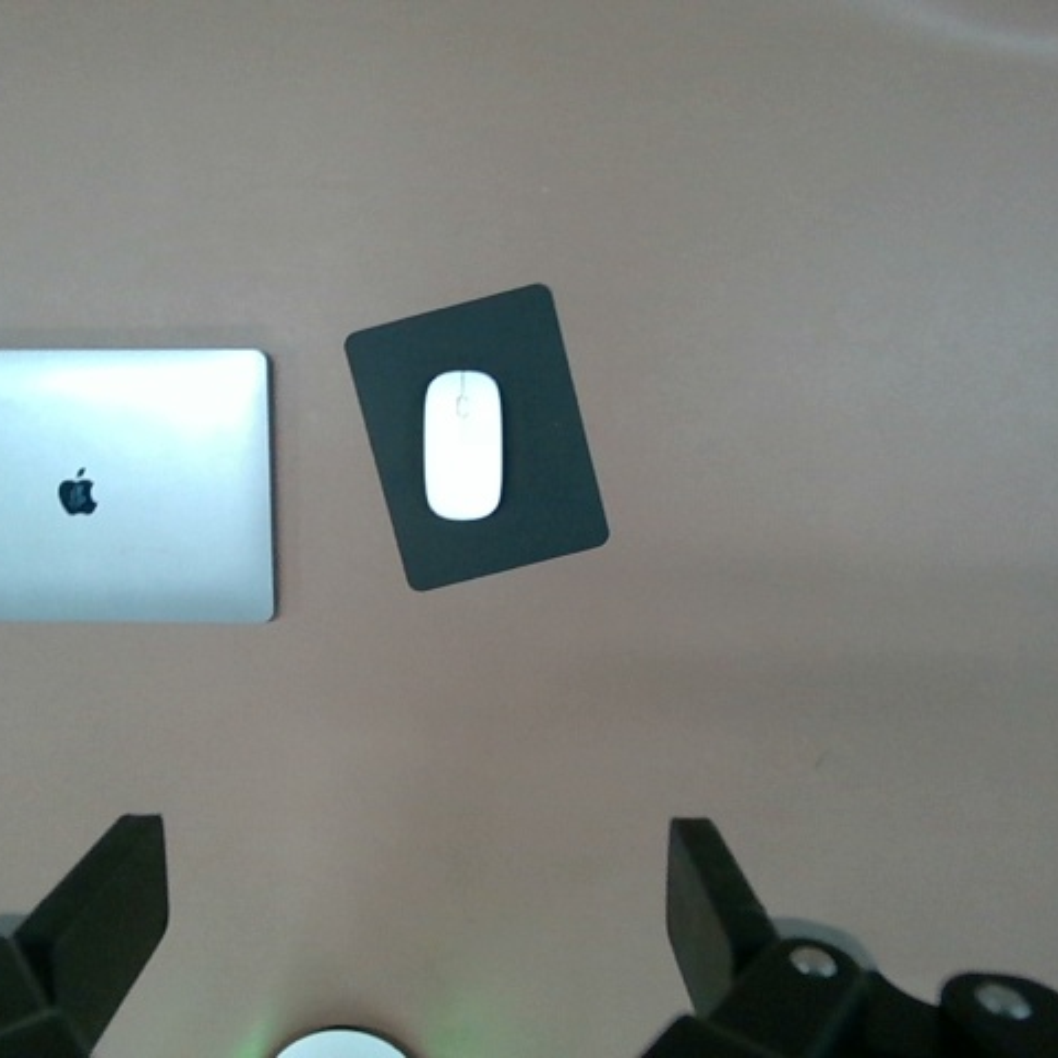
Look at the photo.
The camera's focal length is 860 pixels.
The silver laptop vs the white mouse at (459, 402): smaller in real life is the white mouse.
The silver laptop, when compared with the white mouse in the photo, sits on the left.
